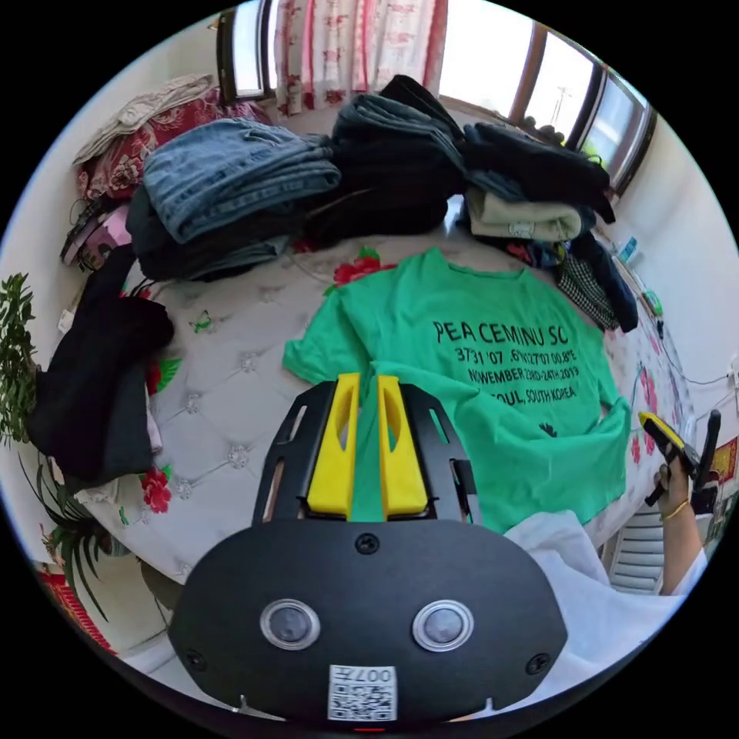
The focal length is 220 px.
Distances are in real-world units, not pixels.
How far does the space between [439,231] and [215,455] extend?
84.4 centimetres

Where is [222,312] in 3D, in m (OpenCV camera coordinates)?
(-0.354, -0.152, 0.427)

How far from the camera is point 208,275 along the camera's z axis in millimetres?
456

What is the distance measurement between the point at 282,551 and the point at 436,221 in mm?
746

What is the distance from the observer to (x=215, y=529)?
0.883 feet

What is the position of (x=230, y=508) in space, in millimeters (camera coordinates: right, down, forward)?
(-250, 232, 289)

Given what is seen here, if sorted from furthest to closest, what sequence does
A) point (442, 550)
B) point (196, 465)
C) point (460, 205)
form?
1. point (460, 205)
2. point (196, 465)
3. point (442, 550)

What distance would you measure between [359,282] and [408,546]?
1.538 feet

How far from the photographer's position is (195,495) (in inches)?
11.35

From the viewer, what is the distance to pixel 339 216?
1.531 ft

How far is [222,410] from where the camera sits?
35.1cm

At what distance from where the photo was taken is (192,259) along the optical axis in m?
0.37

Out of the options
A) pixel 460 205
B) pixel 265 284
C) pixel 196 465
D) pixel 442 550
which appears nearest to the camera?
pixel 442 550

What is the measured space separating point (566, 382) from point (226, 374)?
2.521ft

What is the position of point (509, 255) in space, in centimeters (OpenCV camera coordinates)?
(46.7, -41.2, 58.6)

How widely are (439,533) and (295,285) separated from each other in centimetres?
53.0

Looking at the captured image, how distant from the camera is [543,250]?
1.703 ft

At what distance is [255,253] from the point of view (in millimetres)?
461

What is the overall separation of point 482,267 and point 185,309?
2.744ft

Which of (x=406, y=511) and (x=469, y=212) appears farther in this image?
(x=469, y=212)

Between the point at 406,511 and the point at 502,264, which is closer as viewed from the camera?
the point at 406,511

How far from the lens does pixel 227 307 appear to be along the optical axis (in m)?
0.43
